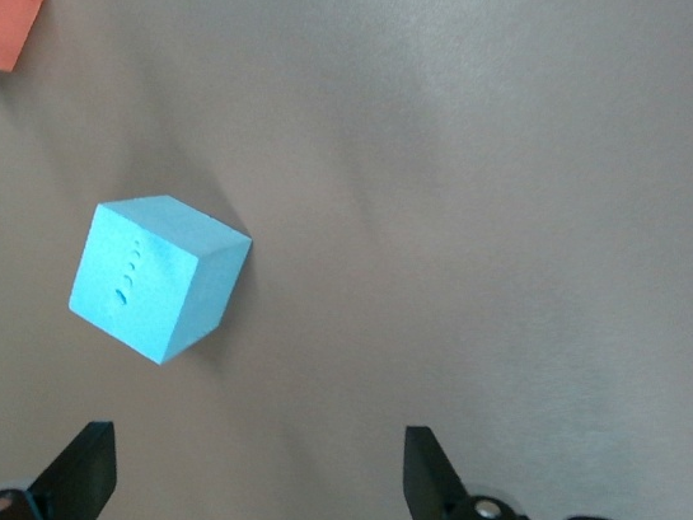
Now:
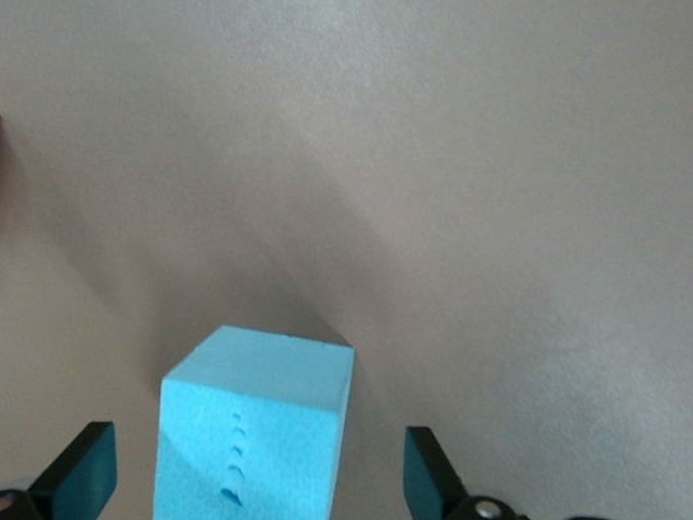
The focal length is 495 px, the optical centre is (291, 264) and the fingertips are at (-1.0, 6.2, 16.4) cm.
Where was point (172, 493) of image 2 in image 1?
[85, 282]
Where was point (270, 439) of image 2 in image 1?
[153, 263]
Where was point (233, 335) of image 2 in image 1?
[169, 202]
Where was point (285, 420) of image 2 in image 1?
[165, 252]
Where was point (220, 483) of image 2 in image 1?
[116, 285]
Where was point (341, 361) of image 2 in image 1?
[232, 241]
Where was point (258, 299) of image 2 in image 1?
[196, 184]
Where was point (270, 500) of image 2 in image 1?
[144, 304]
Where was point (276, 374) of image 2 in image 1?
[178, 228]
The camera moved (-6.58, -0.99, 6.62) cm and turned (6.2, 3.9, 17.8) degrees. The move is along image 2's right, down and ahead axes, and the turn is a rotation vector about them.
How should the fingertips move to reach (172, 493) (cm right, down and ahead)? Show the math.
Same point in image 1: (85, 282)
Lens distortion: small
Without the rotation = (85, 282) rotated by (-6.2, -3.9, -17.8) degrees = (66, 407)
Parallax in x = 66 - 172 = -106 px
Pixels from centre = 66 - 291 = -225 px
Depth = (focal length * move right - pixels from centre * move ahead) / parallax = (495 * (-6.58) - (-225) * 6.62) / (-106) = (-3257.1 - (-1489.5)) / (-106) = -1767.6 / (-106) = 16.7 cm
Right of the camera = (x - centre x) * depth / focal length = (172 - 291) * 16.7 / 495 = -4.0 cm
Down from the camera = (y - centre y) * depth / focal length = (493 - 264) * 16.7 / 495 = 7.7 cm
From the fingertips = (right, down, depth) - fingertips = (-4.0, 7.7, 16.7) - (-1.0, 6.2, 16.4) = (-3.0, 1.5, 0.3) cm
Between the fingers? maybe
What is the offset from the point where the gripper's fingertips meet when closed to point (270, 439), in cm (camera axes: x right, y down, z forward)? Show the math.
Same point in image 1: (153, 263)
Lens distortion: small
Without the rotation = (153, 263) rotated by (-6.2, -3.9, -17.8) degrees = (130, 366)
Parallax in x = 130 - 270 = -140 px
Pixels from centre = 130 - 291 = -161 px
Depth = (focal length * move right - pixels from centre * move ahead) / parallax = (495 * (-6.58) - (-161) * 6.62) / (-140) = (-3257.1 - (-1065.82)) / (-140) = -2191.28 / (-140) = 15.7 cm
Right of the camera = (x - centre x) * depth / focal length = (270 - 291) * 15.7 / 495 = -0.7 cm
Down from the camera = (y - centre y) * depth / focal length = (439 - 264) * 15.7 / 495 = 5.6 cm
From the fingertips = (right, down, depth) - fingertips = (-0.7, 5.6, 15.7) - (-1.0, 6.2, 16.4) = (0.3, -0.6, -0.7) cm
Between the fingers? yes
